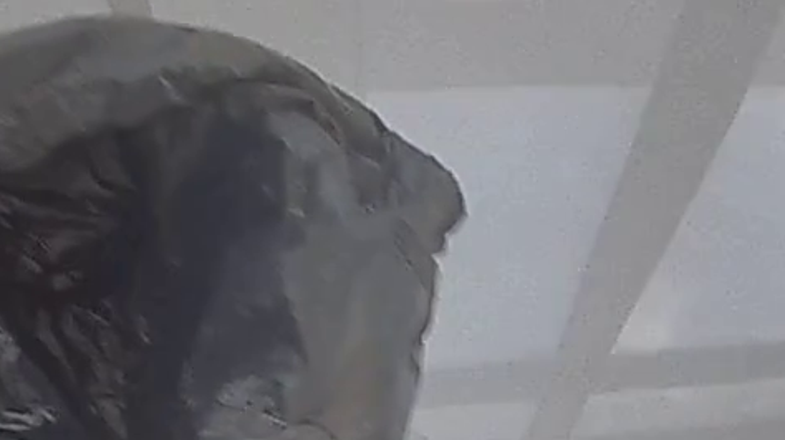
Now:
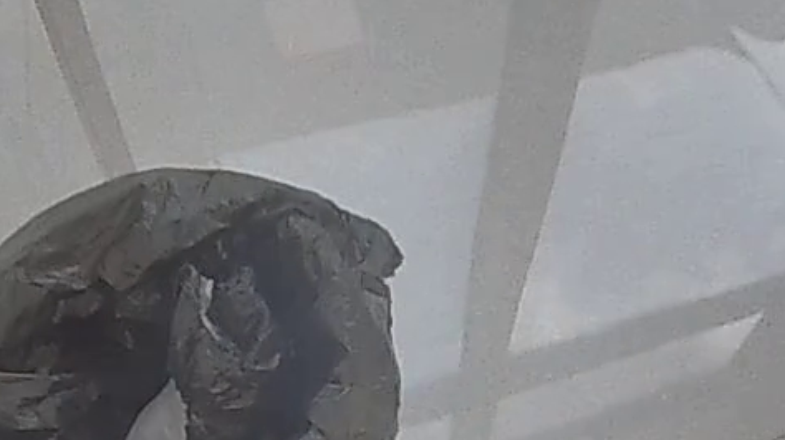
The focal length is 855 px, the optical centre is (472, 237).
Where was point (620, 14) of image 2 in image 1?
out of view
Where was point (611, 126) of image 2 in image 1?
out of view
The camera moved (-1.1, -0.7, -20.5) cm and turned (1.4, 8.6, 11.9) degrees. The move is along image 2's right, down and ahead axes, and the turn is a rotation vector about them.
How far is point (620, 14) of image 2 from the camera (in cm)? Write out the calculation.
Same point in image 1: out of view, so can't triangulate
Estimated depth: about 99.0 cm
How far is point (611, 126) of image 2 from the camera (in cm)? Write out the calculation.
Same point in image 1: out of view, so can't triangulate
Estimated depth: about 88.8 cm
